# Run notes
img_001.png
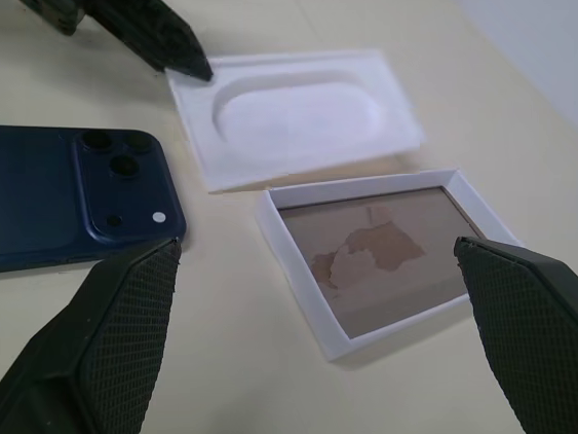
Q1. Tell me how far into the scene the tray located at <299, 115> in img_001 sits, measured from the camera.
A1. 10.8 inches

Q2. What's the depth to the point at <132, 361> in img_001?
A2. 2.7 inches

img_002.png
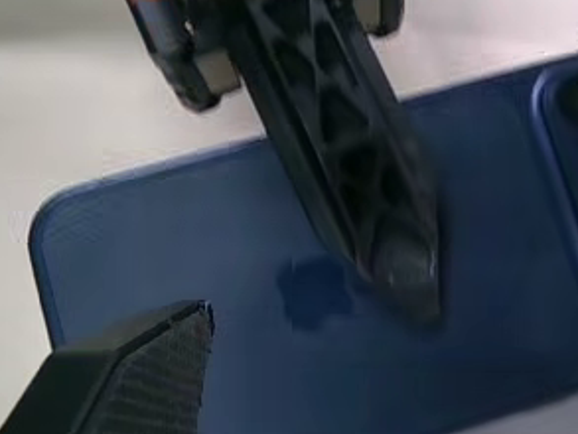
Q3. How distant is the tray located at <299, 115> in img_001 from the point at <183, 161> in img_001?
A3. 3.6 inches

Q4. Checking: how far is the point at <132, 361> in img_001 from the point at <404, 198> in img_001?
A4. 9.4 inches

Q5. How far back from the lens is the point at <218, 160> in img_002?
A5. 6.7 inches

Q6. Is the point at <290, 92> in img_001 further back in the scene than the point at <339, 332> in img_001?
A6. Yep

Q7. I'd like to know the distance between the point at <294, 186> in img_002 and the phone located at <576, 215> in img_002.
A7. 2.3 inches

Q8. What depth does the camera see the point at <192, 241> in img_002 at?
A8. 6.6 inches

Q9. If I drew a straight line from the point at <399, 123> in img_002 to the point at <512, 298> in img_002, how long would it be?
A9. 1.7 inches

